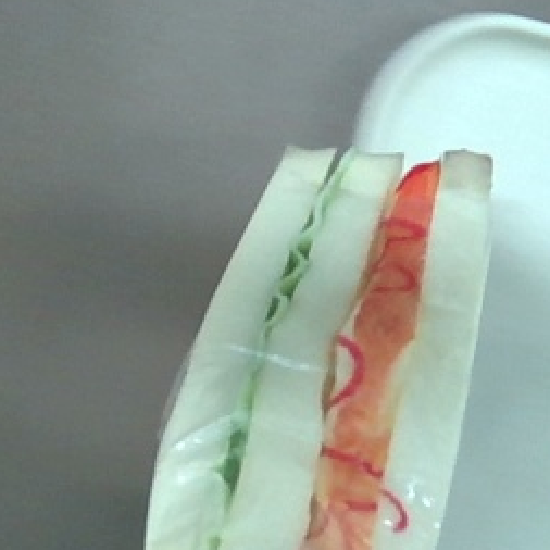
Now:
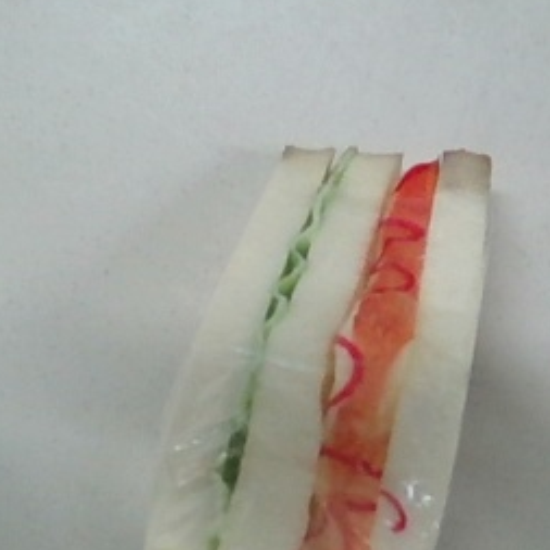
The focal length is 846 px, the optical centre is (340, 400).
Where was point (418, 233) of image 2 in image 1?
moved
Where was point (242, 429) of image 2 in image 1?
moved
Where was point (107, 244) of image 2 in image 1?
out of view
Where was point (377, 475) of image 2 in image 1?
moved
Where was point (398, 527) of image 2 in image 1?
moved
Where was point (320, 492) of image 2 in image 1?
moved
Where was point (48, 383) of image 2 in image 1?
out of view
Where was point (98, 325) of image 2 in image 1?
out of view
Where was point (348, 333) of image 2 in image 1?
moved
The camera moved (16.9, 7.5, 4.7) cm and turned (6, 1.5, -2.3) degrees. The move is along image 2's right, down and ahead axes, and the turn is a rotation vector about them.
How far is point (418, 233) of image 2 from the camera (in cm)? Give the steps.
Match in image 1: it moved, so can't triangulate
Estimated depth ≈ 14.9 cm
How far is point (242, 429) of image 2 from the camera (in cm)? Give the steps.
Match in image 1: it moved, so can't triangulate
Estimated depth ≈ 13.0 cm
